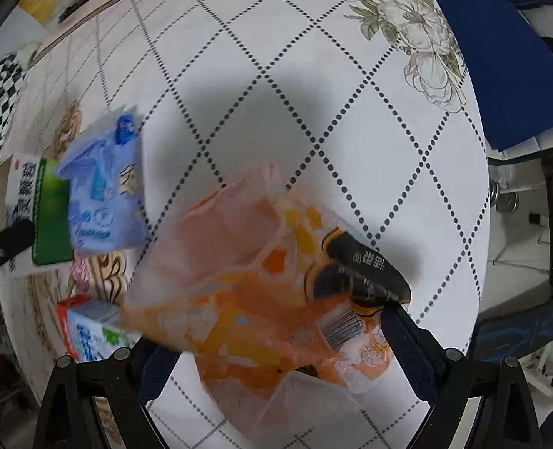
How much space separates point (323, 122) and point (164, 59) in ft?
0.419

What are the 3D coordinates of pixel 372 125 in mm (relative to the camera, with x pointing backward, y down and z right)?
(-116, -56, 53)

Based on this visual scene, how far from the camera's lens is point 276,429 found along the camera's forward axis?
0.124 metres

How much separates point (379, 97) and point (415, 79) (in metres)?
0.035

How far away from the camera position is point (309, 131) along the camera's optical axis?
0.392ft

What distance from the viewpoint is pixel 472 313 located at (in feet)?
0.362

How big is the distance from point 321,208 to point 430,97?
0.105 metres

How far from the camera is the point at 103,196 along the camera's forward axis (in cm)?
11.9

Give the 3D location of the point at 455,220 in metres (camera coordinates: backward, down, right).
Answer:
(-0.112, -0.004, 0.106)

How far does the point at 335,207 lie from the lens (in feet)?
0.389

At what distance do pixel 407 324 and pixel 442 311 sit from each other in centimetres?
6.8

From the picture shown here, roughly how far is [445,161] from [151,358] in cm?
17.2

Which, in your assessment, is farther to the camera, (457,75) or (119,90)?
(119,90)

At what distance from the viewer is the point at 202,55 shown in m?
0.125

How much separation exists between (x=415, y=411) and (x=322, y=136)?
208 mm

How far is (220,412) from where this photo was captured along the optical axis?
13.0 centimetres

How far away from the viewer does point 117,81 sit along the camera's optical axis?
0.132m

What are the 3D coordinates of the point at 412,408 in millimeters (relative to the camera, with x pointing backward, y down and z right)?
(-115, 137, 102)

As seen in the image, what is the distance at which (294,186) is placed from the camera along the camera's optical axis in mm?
121
